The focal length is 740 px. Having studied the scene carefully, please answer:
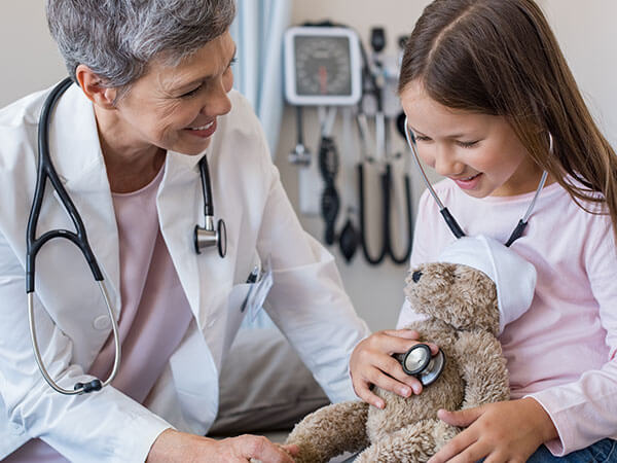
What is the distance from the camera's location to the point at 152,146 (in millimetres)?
1299

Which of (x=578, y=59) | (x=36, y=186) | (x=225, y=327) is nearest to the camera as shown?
(x=36, y=186)

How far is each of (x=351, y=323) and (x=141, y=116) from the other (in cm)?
56

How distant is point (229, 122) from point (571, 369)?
2.44ft

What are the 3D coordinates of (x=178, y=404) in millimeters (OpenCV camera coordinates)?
(-247, 330, 1407)

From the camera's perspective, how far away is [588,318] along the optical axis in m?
1.04

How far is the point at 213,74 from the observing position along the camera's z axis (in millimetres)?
1108

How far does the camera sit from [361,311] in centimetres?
238

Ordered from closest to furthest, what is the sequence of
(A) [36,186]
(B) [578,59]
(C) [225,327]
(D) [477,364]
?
1. (D) [477,364]
2. (A) [36,186]
3. (C) [225,327]
4. (B) [578,59]

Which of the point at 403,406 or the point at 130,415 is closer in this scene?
the point at 403,406

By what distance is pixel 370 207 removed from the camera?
2361 millimetres

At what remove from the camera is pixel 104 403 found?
1172mm

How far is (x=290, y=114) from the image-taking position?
7.58 feet

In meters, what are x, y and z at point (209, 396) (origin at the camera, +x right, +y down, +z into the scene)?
(-0.18, 0.30, 1.35)

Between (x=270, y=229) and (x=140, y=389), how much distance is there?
1.28 ft

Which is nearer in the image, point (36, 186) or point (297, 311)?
point (36, 186)

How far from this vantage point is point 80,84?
1135 mm

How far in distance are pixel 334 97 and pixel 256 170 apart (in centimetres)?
91

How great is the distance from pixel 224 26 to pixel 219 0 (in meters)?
0.04

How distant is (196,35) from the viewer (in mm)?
1062

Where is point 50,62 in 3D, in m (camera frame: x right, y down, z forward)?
(-0.66, -0.43, 1.89)

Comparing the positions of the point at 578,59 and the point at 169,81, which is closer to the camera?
the point at 169,81

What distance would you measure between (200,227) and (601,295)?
0.66 m
